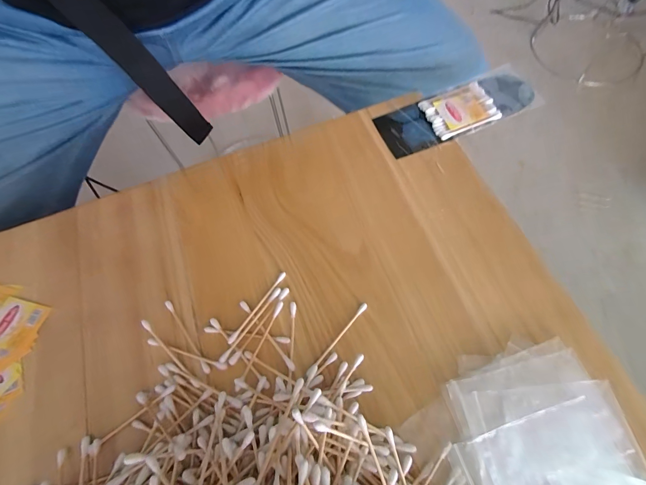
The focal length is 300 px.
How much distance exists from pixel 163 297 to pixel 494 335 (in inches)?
10.85

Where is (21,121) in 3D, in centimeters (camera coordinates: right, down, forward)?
(-34.1, -13.7, 34.2)

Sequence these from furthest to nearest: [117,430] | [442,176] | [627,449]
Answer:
1. [442,176]
2. [117,430]
3. [627,449]

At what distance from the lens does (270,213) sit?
295 millimetres

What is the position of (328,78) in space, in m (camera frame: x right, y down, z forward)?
(0.008, -0.220, 0.406)

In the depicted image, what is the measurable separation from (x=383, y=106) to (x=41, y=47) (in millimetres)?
365

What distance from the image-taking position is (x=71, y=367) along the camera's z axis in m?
0.244

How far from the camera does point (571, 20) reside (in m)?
1.066

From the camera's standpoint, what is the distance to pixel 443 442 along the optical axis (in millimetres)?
211

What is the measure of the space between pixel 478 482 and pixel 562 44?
137.4 centimetres

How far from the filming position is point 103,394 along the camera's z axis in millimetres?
237

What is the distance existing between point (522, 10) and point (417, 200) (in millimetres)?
1371

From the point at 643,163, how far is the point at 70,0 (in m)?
1.301

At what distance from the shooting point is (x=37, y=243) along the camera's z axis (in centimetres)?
29.4

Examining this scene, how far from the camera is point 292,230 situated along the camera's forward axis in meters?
0.285

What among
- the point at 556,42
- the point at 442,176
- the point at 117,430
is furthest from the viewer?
the point at 556,42

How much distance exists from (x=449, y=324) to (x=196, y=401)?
0.205 meters

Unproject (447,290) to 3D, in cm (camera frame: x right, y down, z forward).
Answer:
(10.5, 4.1, 25.5)

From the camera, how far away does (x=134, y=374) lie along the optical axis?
24.1cm

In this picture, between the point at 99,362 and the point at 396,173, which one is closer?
the point at 99,362

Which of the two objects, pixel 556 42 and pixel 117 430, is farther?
pixel 556 42

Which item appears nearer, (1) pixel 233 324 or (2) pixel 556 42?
(1) pixel 233 324

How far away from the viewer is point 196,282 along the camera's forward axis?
0.876 feet
